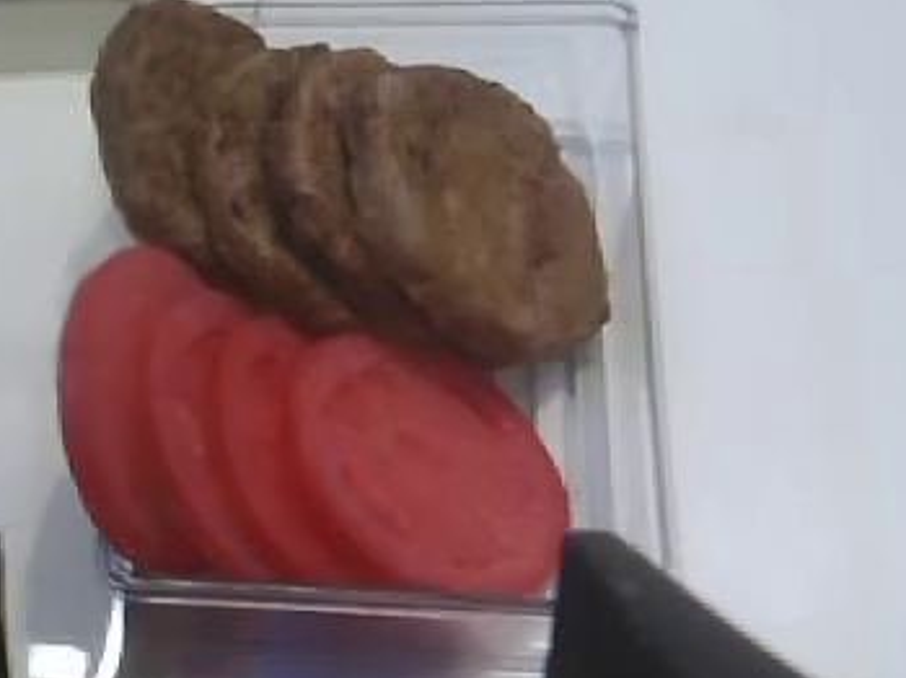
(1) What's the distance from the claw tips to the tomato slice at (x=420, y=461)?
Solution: 20.0 cm
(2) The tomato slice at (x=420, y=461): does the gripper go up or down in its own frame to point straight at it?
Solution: down
